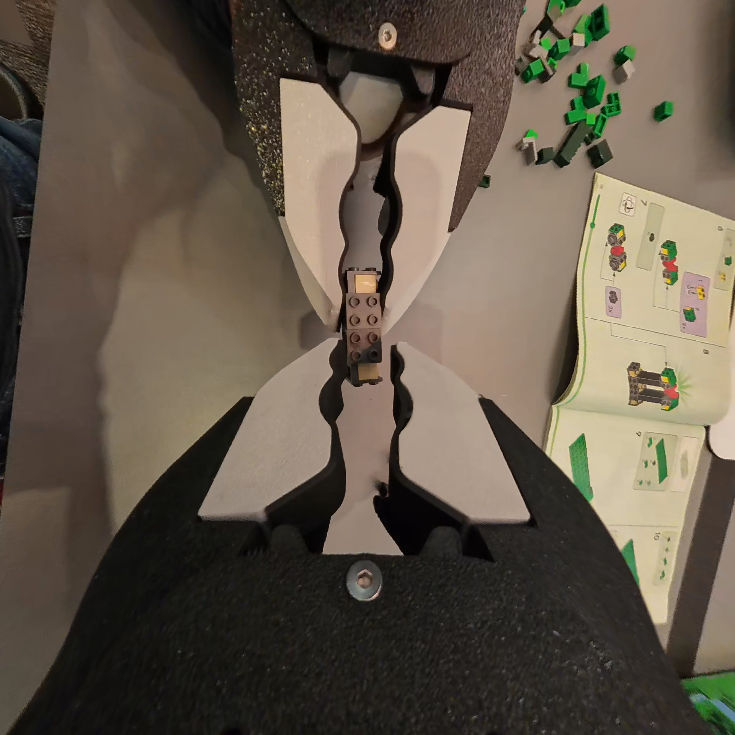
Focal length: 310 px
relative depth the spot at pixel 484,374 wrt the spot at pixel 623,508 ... -4.1 cm
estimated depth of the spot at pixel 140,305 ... 18.7 cm
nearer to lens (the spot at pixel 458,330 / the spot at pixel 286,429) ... the spot at pixel 286,429
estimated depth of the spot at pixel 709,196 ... 27.5 cm
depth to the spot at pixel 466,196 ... 12.4 cm
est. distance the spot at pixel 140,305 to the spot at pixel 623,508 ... 42.1 cm
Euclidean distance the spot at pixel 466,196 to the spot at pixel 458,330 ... 12.1 cm
